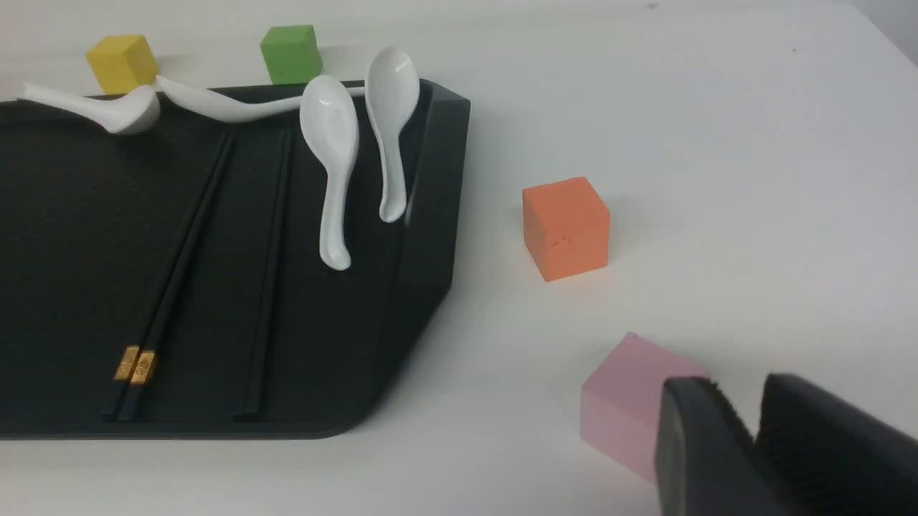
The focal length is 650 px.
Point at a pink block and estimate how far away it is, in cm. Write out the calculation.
Position in the image: (624, 402)
Edge pixels: (607, 456), (662, 347)
Size in pixels = sqrt((662 - 607)^2 + (456 - 347)^2) = 122 px
Real size: about 4.5 cm
Distance = focal length * real size / size in pixels = 650 * 4.5 / 122 = 24.0 cm
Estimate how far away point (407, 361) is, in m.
0.288
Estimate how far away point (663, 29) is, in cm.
50.3
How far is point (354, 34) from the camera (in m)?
0.552
